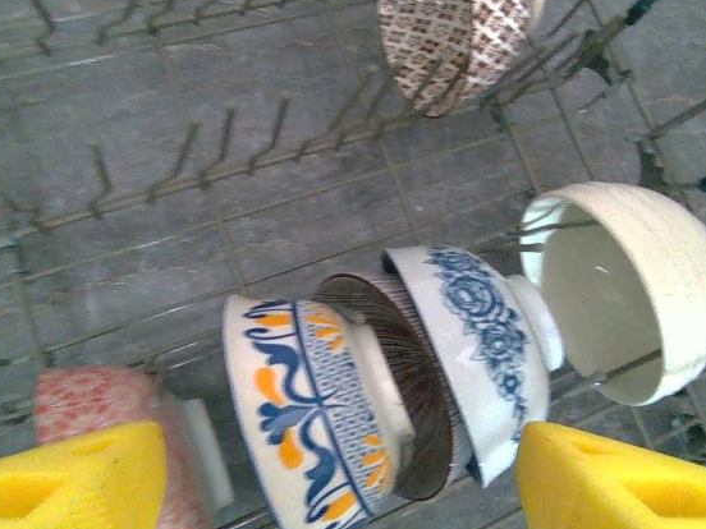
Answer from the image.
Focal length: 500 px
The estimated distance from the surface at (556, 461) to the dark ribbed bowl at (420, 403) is 138 mm.
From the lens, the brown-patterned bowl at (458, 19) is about 310 mm away.
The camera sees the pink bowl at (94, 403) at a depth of 183 mm.
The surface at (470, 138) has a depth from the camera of 367 mm.
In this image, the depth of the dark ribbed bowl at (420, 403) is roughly 214 mm.
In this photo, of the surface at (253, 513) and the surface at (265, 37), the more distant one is the surface at (265, 37).
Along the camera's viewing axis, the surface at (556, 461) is 79 mm out.
